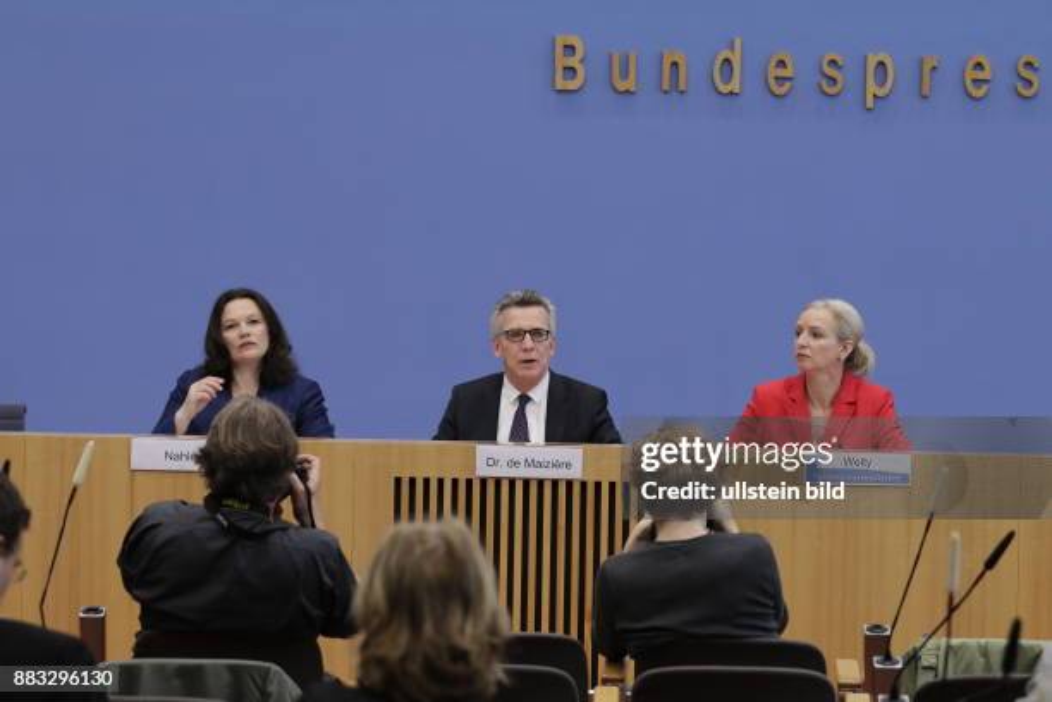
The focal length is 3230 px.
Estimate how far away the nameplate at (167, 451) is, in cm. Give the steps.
Endpoints: (129, 453), (199, 454)
Real span ≈ 21.0 cm
Apparent span = √((199 − 129)² + (454 − 453)²) = 70 px
Depth = focal length × real span ÷ apparent span = 3230 × 21.0 ÷ 70 = 969.0 cm
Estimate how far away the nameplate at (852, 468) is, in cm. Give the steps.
Endpoints: (804, 468), (911, 470)
Real span ≈ 32.2 cm
Apparent span = √((911 − 804)² + (470 − 468)²) = 107 px
Depth = focal length × real span ÷ apparent span = 3230 × 32.2 ÷ 107 = 972.0 cm
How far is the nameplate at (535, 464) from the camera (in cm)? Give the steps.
Endpoints: (474, 461), (583, 463)
Real span ≈ 33.1 cm
Apparent span = √((583 − 474)² + (463 − 461)²) = 109 px
Depth = focal length × real span ÷ apparent span = 3230 × 33.1 ÷ 109 = 980.9 cm
